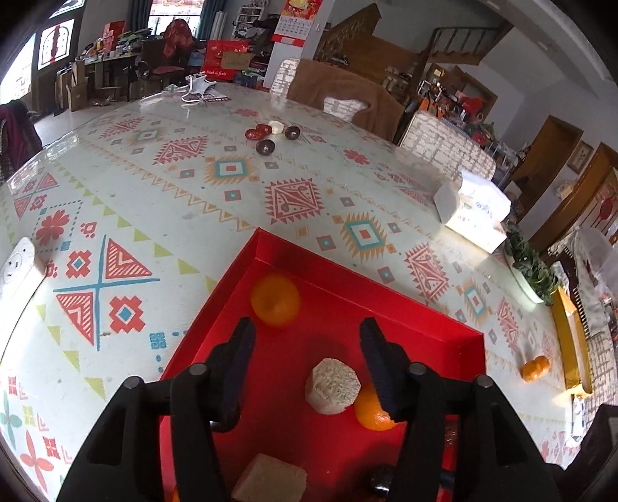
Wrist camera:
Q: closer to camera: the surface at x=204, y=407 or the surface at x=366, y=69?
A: the surface at x=204, y=407
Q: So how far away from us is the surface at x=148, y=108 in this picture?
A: approx. 34.7 centimeters
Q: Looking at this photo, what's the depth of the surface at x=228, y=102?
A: approx. 44.1 centimeters
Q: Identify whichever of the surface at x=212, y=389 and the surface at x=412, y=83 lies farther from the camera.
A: the surface at x=412, y=83
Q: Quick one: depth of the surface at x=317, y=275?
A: approx. 18.9 centimeters
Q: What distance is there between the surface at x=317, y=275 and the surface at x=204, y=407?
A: approx. 13.9 centimeters
